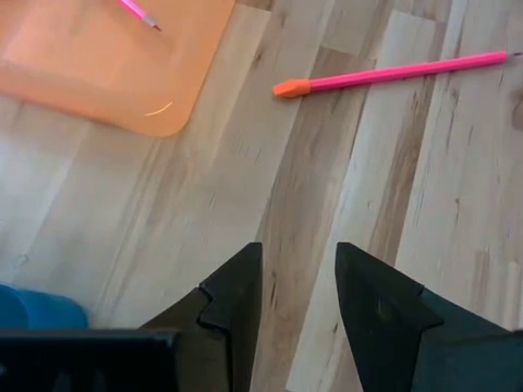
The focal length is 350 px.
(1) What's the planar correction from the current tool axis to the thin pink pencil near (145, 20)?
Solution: 108 mm to the left, then 93 mm up.
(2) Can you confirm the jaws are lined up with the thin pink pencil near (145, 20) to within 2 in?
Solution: No.
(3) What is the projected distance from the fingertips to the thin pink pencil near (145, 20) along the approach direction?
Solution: Approx. 200 mm.
